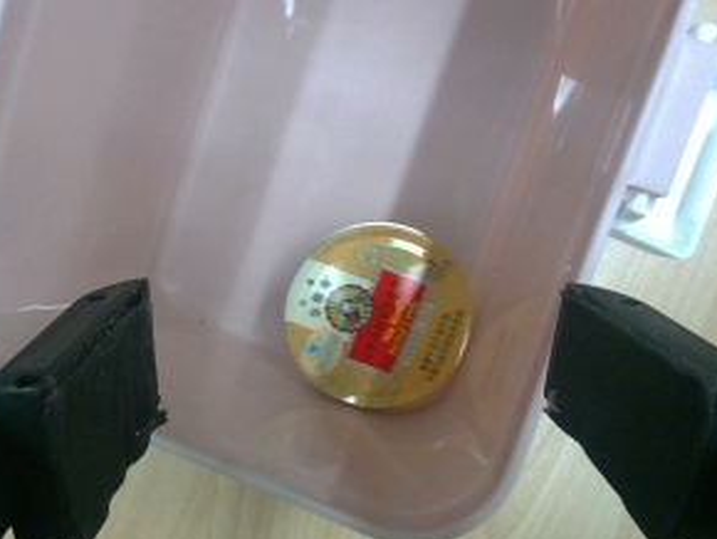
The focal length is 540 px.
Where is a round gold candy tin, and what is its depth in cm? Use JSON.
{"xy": [379, 300], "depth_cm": 22.9}
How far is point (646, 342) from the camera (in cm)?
7.4
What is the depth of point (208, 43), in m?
0.243
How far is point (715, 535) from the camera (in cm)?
6.9
